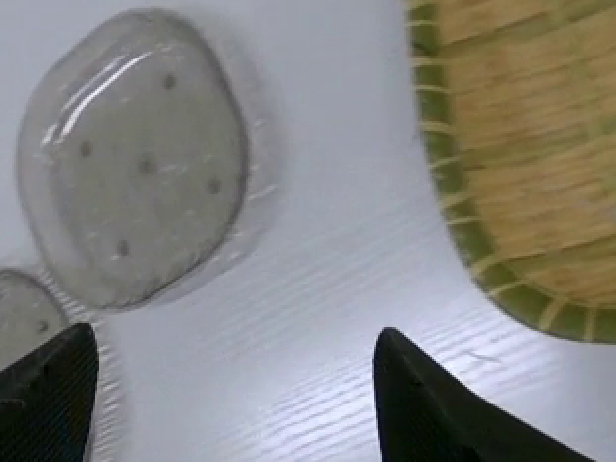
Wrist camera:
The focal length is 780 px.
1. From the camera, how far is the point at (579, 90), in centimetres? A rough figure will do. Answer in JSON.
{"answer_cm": 30}
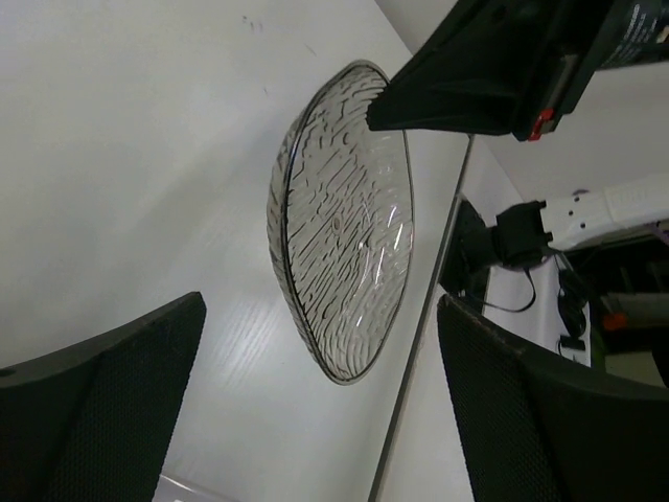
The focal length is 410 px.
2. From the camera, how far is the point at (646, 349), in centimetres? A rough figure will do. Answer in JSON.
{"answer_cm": 345}
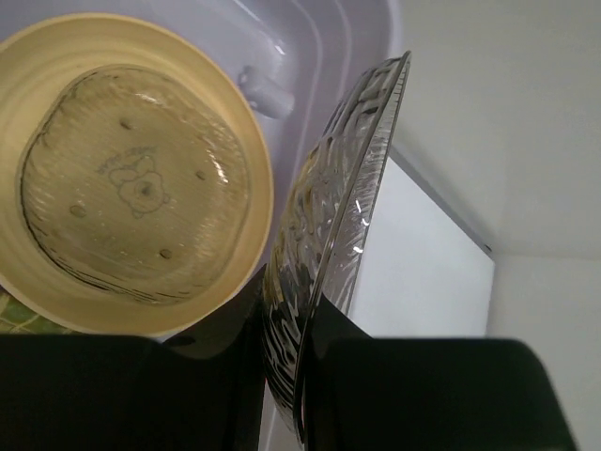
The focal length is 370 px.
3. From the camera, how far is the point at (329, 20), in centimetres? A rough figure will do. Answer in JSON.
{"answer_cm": 32}
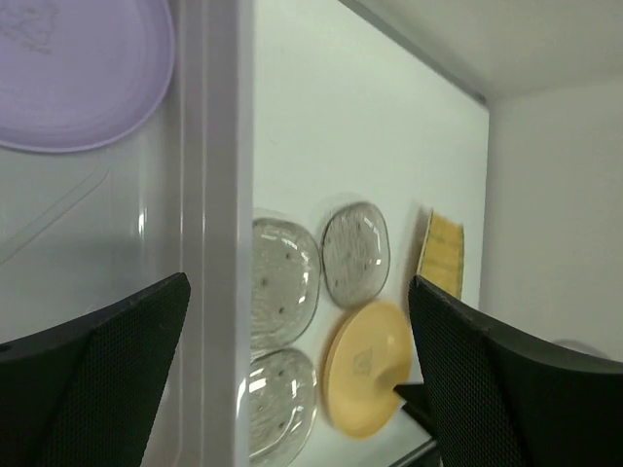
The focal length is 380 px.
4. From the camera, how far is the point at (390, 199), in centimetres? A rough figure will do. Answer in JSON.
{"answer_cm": 61}
